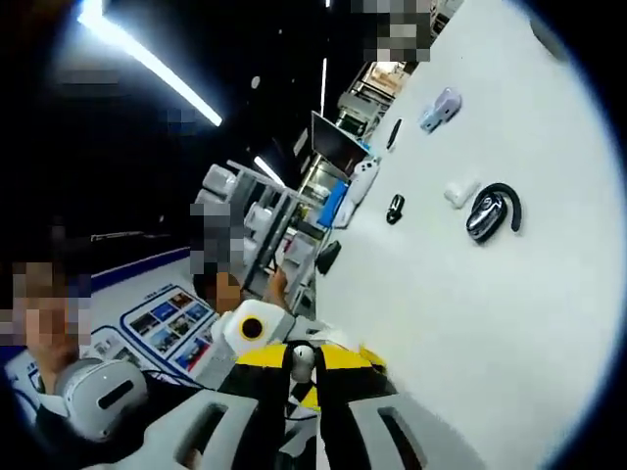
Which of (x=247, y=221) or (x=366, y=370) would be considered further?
(x=247, y=221)

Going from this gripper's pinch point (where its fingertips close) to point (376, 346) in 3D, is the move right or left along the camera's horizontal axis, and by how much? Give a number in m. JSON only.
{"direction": "right", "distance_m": 0.048}

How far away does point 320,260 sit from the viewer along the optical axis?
1.795ft

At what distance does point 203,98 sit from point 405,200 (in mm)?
2364

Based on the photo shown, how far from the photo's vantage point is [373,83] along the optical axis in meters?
4.35

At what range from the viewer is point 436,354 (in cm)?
8.9

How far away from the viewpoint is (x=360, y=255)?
1.112 feet

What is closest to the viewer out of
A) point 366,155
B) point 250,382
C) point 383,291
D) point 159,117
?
point 250,382

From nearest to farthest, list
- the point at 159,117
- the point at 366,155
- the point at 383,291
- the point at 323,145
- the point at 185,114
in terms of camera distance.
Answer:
1. the point at 383,291
2. the point at 366,155
3. the point at 323,145
4. the point at 159,117
5. the point at 185,114

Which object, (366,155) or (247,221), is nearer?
(366,155)

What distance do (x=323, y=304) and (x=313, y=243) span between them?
6.325ft

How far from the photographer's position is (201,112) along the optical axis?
168.6 centimetres

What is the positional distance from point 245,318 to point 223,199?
7.697ft

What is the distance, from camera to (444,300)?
107 millimetres

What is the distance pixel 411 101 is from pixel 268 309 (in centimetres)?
68.7

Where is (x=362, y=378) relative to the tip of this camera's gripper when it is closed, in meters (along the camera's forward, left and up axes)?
(-0.059, -0.012, 0.003)

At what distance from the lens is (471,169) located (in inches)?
4.83

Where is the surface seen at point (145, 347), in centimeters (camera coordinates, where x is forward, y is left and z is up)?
(102.2, 115.0, -71.1)

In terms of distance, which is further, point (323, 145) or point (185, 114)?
point (185, 114)

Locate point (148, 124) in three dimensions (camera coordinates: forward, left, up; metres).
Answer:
(1.370, 1.616, 1.267)

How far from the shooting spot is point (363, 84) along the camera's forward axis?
4486 mm

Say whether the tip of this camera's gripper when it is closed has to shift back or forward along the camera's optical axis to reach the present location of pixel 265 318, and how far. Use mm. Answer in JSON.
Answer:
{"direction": "forward", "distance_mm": 87}

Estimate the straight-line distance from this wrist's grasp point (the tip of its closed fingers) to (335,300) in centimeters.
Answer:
22.1

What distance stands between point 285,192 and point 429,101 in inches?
73.46

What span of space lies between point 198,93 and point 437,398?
247.7cm

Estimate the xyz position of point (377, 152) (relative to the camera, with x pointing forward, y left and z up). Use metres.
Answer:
(0.700, -0.275, 0.368)

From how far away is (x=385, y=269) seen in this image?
0.713 ft
